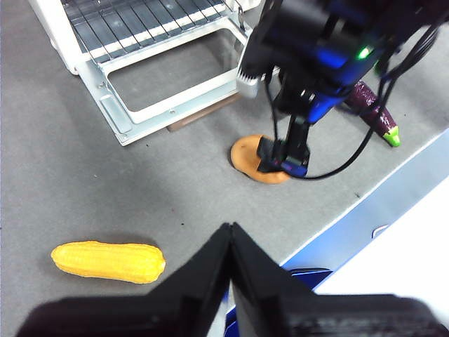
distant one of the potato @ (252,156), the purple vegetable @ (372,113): the purple vegetable
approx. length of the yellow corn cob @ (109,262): 13.6 centimeters
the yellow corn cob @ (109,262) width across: 4.2 centimeters
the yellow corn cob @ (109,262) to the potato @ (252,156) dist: 23.4 centimeters
